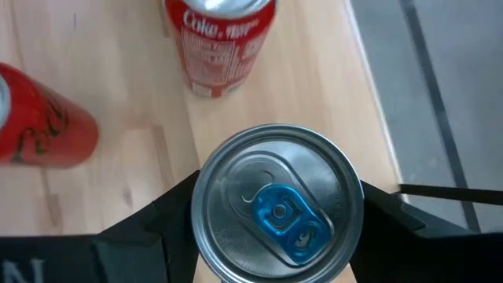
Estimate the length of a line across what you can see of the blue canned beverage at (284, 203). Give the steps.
Real size ≈ 5.2 cm
Opposite edges: (192, 202), (362, 204)
Apparent size = √((362 − 192)² + (204 − 202)²) = 170 px
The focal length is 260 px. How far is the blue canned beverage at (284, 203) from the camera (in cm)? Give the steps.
Distance = focal length × real size ÷ apparent size = 260 × 5.2 ÷ 170 = 8.0 cm
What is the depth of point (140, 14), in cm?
28.6
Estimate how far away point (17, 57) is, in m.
0.256
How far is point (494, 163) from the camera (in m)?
1.381
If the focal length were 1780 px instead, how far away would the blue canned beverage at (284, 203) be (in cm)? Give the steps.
Distance = focal length × real size ÷ apparent size = 1780 × 5.2 ÷ 170 = 54.4 cm
